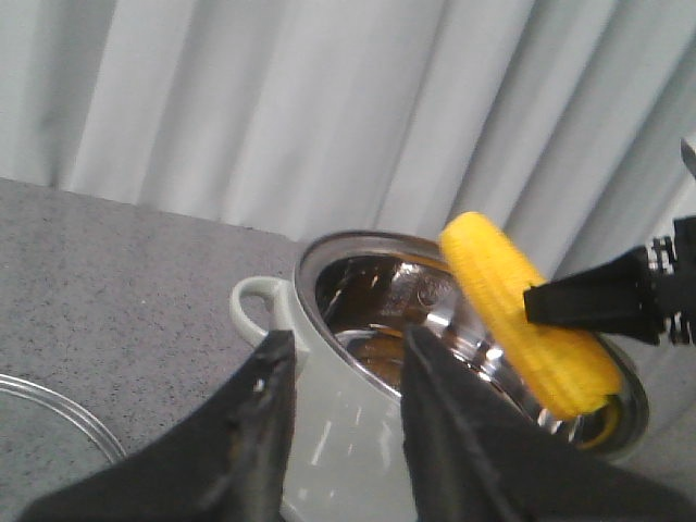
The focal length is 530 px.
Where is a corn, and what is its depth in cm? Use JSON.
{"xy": [567, 369], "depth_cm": 31.8}
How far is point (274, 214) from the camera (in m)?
0.70
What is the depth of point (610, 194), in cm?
80.7
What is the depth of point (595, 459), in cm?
6.5
